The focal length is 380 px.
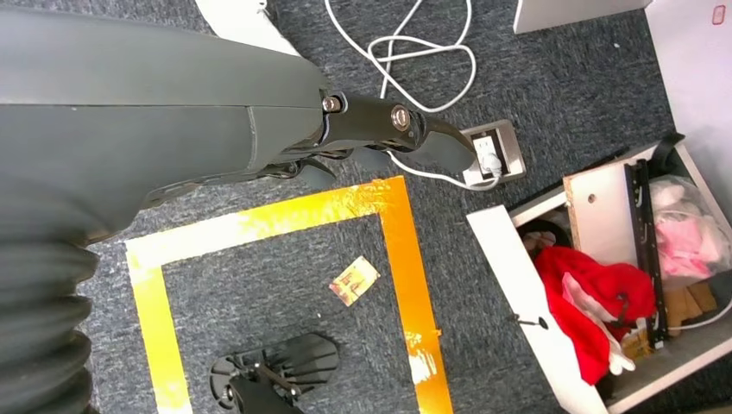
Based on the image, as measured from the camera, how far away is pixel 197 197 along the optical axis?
778 millimetres

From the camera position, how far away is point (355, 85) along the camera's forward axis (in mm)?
800

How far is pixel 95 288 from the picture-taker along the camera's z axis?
76.8 centimetres
